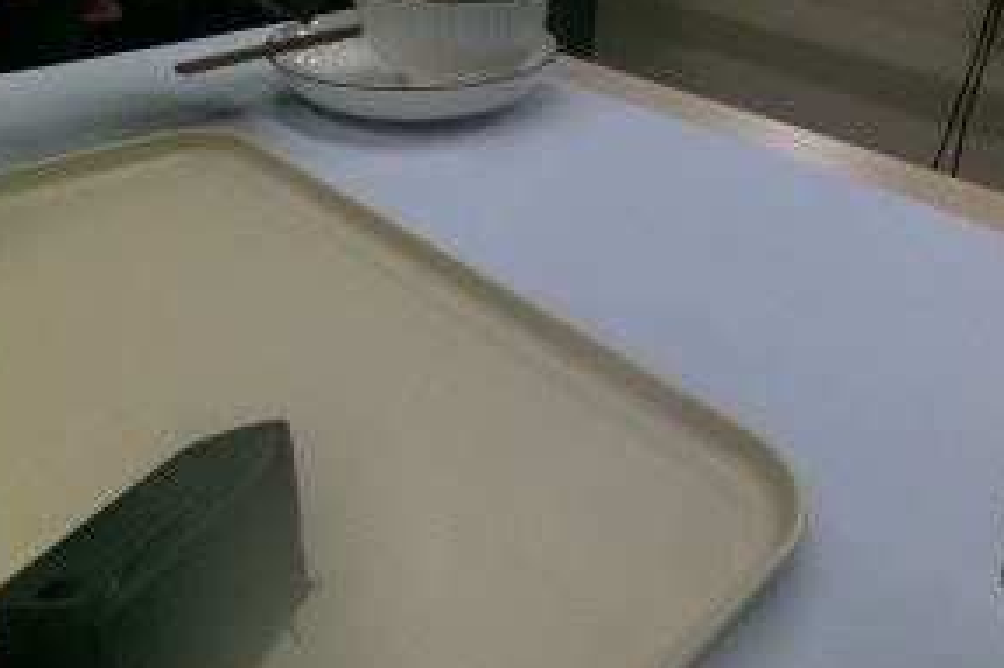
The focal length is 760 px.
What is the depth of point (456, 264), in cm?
30.1
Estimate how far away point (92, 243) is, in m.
0.32
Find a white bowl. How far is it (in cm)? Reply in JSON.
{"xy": [453, 29], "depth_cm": 41.0}
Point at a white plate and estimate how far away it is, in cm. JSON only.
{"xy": [418, 96], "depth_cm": 40.9}
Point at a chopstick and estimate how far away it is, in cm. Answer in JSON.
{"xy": [330, 36], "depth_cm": 46.2}
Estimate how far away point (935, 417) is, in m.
0.26
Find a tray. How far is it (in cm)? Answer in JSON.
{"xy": [138, 295], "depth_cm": 29.5}
